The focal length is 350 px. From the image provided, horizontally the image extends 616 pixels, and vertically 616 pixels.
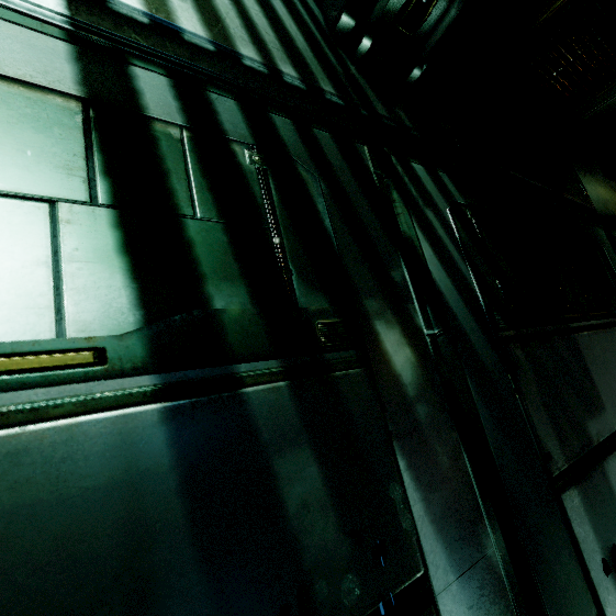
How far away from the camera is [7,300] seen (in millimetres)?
710

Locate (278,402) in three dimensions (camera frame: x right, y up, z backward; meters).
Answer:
(-0.08, -0.26, -0.96)

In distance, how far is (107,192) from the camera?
3.00 ft

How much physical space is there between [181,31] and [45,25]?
0.46 metres

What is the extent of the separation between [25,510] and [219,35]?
1.64 metres

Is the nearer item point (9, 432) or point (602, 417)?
point (9, 432)

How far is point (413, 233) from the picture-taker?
5.53ft

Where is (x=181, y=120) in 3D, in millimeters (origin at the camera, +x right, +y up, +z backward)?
(-406, 599, -1144)

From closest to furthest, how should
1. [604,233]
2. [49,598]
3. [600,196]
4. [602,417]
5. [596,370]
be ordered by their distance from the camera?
1. [49,598]
2. [602,417]
3. [596,370]
4. [604,233]
5. [600,196]

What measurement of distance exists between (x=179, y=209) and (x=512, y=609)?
67.0 inches

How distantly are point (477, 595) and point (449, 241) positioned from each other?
1490 mm

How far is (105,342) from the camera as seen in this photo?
30.5 inches

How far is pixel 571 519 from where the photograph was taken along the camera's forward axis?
60.9 inches

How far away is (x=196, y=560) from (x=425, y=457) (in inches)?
31.8

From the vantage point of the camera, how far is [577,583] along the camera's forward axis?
1424mm

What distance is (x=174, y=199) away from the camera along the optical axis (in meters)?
1.02

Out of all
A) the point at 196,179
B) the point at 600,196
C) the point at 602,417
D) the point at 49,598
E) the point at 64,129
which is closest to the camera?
the point at 49,598

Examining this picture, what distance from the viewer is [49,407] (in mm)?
674

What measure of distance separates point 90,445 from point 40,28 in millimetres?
1125

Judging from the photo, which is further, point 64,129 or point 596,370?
point 596,370

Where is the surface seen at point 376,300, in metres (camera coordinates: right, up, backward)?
(0.26, 0.03, -1.36)

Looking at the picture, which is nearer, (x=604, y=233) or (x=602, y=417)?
(x=602, y=417)

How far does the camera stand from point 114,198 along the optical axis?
92 cm
